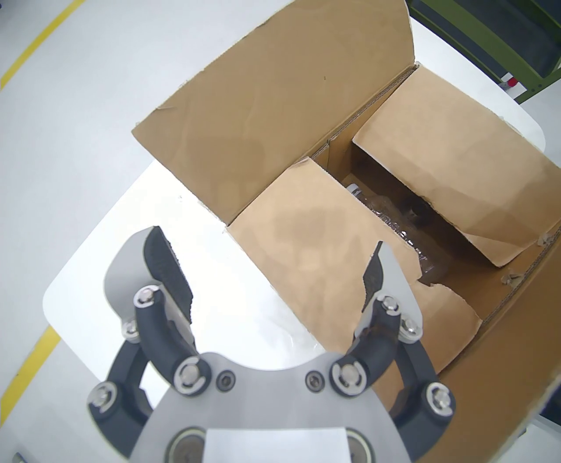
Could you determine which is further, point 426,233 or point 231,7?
point 231,7

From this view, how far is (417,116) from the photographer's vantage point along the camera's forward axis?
235 mm

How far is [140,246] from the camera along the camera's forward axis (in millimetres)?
86

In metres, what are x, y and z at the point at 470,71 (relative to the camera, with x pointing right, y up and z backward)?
(0.427, 0.348, -0.401)

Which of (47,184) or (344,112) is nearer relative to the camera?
(344,112)

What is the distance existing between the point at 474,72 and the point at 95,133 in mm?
1546

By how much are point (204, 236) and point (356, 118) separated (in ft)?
1.00

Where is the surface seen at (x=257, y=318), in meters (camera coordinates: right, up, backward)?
(-0.028, -0.155, -0.378)

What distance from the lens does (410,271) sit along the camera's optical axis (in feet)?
0.68

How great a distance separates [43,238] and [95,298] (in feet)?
3.54

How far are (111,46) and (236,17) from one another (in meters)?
0.76

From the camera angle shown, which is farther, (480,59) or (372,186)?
(480,59)

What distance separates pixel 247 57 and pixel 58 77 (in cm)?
178.0

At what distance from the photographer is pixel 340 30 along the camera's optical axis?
16.6cm

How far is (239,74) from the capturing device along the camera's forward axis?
0.500 feet

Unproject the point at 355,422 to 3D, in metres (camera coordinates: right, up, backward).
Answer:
(0.021, -0.049, -0.051)

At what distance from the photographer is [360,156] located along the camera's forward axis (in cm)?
31.5

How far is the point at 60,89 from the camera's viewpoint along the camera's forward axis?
43.27 inches

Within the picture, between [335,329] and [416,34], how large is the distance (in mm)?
619

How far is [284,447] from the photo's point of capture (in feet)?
0.15

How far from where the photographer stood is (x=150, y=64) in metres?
1.09

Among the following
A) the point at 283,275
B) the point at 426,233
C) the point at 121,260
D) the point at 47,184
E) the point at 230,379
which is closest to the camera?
the point at 230,379

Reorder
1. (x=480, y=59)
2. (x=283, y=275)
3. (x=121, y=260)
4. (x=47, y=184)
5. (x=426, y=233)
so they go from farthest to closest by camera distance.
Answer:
1. (x=47, y=184)
2. (x=480, y=59)
3. (x=426, y=233)
4. (x=283, y=275)
5. (x=121, y=260)
